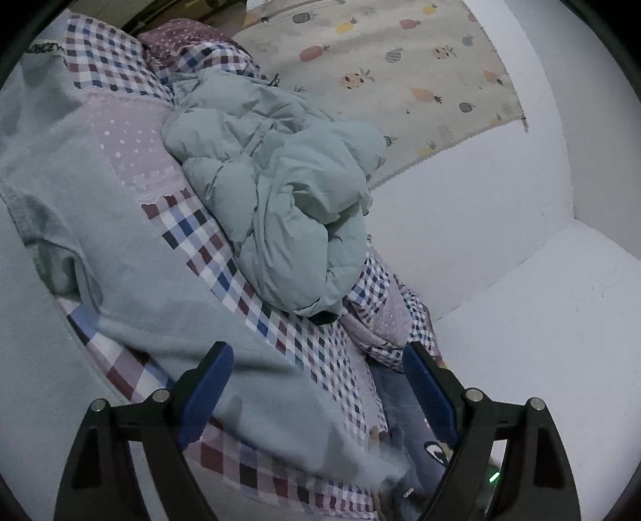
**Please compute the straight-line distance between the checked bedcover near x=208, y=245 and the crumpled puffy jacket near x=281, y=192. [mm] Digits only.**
143

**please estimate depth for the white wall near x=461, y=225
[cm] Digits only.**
126.3

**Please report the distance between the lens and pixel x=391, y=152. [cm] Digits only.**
106.8

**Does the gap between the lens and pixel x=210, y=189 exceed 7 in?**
yep

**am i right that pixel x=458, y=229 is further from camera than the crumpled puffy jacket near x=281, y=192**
yep

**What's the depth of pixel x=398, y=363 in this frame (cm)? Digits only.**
106.4

